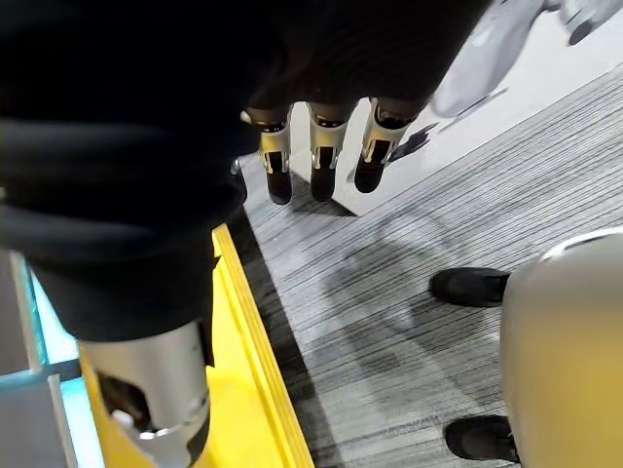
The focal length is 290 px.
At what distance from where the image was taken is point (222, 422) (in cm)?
45.7

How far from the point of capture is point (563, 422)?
132 millimetres

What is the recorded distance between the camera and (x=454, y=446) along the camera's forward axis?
504 millimetres

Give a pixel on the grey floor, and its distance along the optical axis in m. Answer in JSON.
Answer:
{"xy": [388, 292], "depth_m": 0.559}

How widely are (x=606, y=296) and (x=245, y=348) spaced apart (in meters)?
0.428

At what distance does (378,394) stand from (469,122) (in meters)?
0.489

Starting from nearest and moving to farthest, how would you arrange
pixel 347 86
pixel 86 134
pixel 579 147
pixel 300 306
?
1. pixel 86 134
2. pixel 347 86
3. pixel 579 147
4. pixel 300 306

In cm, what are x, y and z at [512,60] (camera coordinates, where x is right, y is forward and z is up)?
(21.6, 29.5, 19.0)

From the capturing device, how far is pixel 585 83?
1.396 ft

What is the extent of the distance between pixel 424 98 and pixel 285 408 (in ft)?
1.607

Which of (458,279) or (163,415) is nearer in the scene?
(163,415)

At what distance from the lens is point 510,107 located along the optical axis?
0.401 m

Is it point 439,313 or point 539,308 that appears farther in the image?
point 439,313

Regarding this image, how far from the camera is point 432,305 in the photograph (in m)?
0.525

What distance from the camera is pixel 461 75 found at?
0.288 metres

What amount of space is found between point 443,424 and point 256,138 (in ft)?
2.041

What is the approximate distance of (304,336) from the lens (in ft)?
2.098

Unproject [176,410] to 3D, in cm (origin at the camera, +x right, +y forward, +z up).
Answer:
(-3.0, 6.9, -3.9)
